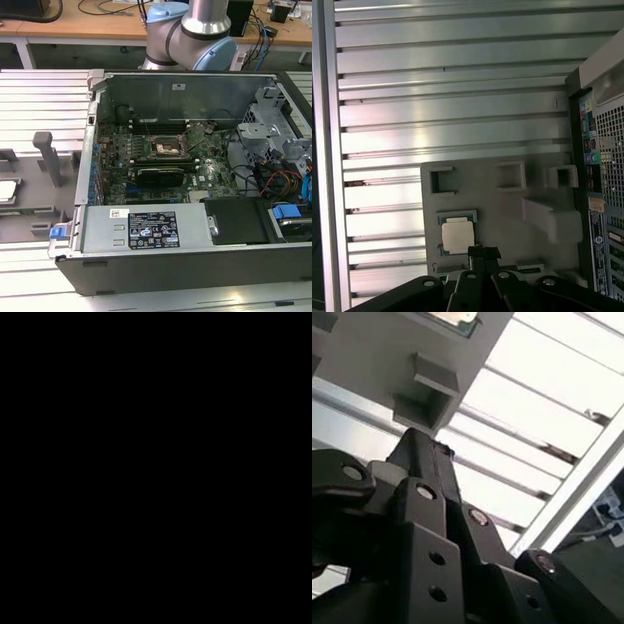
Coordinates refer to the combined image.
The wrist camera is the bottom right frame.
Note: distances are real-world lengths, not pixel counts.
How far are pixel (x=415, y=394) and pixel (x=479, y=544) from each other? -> 262 mm
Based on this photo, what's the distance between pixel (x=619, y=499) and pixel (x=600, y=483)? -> 1022 mm
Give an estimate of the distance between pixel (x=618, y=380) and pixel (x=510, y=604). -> 320 mm
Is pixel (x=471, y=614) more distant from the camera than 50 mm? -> yes
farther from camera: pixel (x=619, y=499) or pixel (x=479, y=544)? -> pixel (x=619, y=499)
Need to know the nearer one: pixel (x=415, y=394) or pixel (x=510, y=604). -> pixel (x=510, y=604)
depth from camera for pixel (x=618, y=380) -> 382 mm
